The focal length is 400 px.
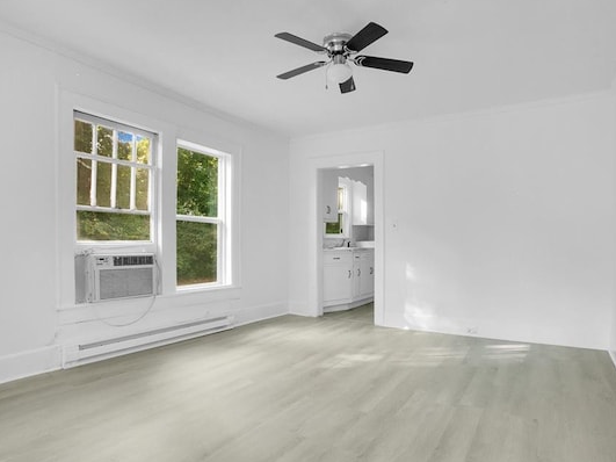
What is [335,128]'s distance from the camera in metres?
5.58

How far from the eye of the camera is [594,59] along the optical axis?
10.7 ft

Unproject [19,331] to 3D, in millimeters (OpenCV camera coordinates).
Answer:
(-2217, 772, 3257)

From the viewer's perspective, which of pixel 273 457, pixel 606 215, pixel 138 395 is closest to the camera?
pixel 273 457

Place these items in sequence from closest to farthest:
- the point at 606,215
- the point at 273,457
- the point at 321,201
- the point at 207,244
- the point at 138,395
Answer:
the point at 273,457
the point at 138,395
the point at 606,215
the point at 207,244
the point at 321,201

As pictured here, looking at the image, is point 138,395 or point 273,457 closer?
point 273,457

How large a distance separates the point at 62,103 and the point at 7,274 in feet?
4.76

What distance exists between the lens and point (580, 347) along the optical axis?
4016 mm

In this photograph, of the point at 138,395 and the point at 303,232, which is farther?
the point at 303,232

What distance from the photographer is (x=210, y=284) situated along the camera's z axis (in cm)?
505

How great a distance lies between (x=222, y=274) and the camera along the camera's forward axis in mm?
5209

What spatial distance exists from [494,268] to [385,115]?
2.25m

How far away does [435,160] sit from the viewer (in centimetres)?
495

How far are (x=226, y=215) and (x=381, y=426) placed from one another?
3470 mm

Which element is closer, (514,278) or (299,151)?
(514,278)

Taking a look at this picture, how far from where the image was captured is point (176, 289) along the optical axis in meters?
4.52

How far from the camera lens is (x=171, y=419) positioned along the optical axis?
2532 millimetres

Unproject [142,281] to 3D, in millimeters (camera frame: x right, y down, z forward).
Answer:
(-1615, 493, 4059)

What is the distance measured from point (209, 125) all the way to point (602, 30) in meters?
3.95

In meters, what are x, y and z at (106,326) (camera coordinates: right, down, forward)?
(-1.83, 0.87, 3.81)

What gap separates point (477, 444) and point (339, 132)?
4.41 metres

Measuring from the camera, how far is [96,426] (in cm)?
245

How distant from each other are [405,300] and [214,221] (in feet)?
8.60
